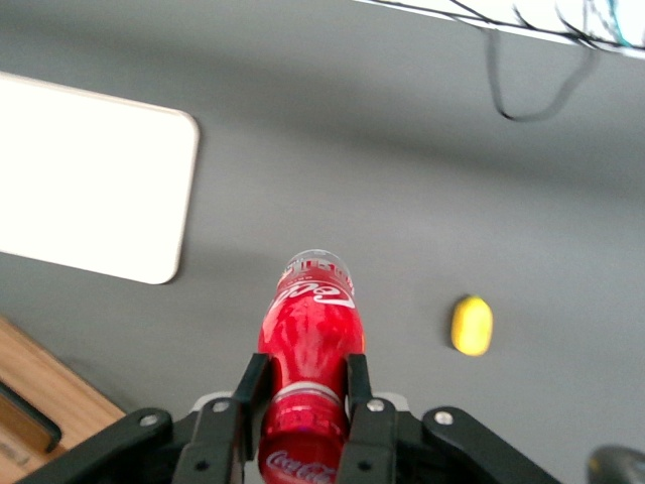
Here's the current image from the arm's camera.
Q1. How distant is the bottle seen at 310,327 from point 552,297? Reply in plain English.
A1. The estimated distance from the bottle seen at 310,327 to point 552,297 is 56.4 cm.

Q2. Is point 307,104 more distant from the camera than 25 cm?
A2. Yes

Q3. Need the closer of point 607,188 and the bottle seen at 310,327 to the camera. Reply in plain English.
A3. In the comparison between point 607,188 and the bottle seen at 310,327, the closer to the camera is the bottle seen at 310,327.

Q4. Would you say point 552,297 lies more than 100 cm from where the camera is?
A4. No

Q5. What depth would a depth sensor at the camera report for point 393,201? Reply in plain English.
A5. Point 393,201 has a depth from the camera of 58.1 cm.

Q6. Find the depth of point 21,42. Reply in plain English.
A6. From the lens, point 21,42 is about 57.0 cm away.

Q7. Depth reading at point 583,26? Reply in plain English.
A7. Point 583,26 appears at a camera distance of 53.9 cm.

